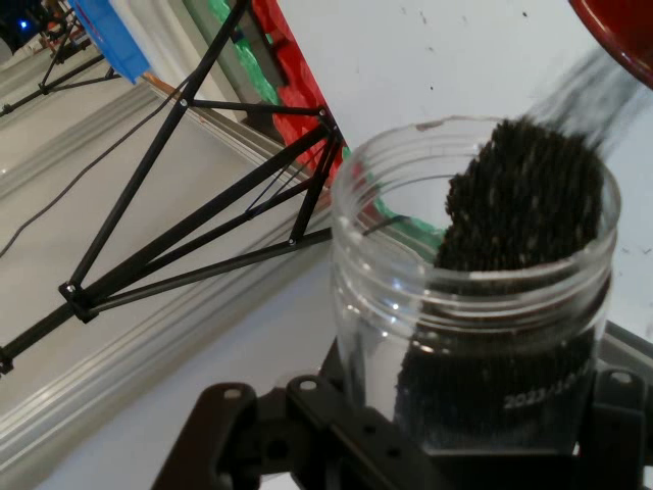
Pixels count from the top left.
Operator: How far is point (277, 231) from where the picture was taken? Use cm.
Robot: 113.2 cm
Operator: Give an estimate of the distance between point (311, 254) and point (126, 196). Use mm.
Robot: 381 mm
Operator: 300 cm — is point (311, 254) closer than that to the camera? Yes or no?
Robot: yes
